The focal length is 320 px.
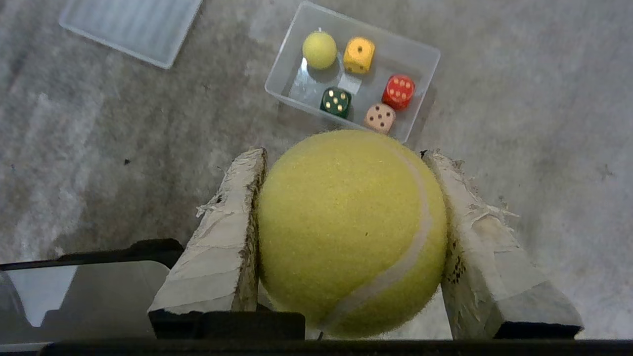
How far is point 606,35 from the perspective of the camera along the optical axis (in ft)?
1.963

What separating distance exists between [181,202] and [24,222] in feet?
1.113

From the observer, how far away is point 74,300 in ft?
1.246

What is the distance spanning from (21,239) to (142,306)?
0.495 meters

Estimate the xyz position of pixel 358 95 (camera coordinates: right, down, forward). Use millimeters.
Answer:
(81, -165, 619)

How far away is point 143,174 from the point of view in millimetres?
642

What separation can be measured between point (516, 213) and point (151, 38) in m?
0.804

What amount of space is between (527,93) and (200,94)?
64.1cm

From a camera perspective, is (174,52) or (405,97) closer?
(405,97)

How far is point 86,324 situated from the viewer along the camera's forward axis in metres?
0.378

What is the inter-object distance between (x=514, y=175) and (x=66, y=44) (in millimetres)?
954

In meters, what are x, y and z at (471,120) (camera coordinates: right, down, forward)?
(0.294, -0.114, 0.602)

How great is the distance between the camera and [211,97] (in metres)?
0.642

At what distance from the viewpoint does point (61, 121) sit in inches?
26.13

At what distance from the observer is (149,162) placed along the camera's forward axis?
2.109ft

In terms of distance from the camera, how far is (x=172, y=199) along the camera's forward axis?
63.4cm

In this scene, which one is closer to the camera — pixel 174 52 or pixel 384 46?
pixel 384 46

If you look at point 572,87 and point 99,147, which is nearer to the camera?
point 572,87

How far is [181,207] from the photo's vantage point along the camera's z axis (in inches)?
24.85

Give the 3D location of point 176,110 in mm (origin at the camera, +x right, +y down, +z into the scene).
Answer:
(-286, -143, 646)

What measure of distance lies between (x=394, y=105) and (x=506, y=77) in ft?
0.762
